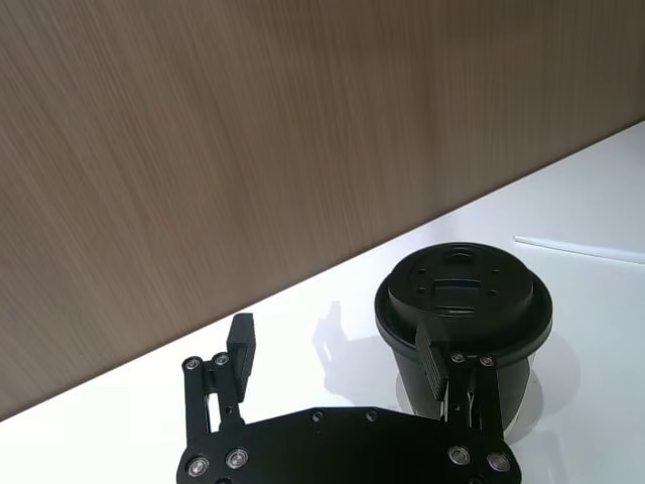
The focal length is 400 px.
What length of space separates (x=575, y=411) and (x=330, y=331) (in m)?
0.183

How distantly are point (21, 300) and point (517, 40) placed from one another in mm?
537

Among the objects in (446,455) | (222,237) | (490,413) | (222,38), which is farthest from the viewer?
(222,237)

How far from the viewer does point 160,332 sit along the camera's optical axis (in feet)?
1.224

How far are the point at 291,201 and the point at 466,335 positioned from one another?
240mm

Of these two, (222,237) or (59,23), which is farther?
(222,237)

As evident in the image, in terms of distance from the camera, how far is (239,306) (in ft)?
1.318

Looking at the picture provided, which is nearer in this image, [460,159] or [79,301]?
[79,301]

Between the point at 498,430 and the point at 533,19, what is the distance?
1.530 feet

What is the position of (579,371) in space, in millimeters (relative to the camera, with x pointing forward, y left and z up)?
(261, -172, -85)

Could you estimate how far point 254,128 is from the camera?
340mm

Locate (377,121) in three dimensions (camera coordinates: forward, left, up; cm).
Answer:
(39.1, -5.5, 12.1)

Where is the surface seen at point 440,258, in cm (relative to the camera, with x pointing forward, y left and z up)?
(21.4, -6.4, -0.8)

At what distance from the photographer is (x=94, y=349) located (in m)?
0.350

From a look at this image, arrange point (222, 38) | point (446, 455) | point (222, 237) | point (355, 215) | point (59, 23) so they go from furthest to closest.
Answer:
point (355, 215) > point (222, 237) > point (222, 38) > point (59, 23) > point (446, 455)

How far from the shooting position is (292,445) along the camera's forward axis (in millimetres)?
107

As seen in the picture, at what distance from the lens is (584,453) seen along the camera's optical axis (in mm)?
217

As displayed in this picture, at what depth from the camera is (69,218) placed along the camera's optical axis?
30.1 centimetres

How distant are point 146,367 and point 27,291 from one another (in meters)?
0.114

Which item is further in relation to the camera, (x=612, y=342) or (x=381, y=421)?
(x=612, y=342)

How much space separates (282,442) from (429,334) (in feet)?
0.246

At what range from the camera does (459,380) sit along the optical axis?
139 millimetres

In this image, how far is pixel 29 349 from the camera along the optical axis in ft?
1.066
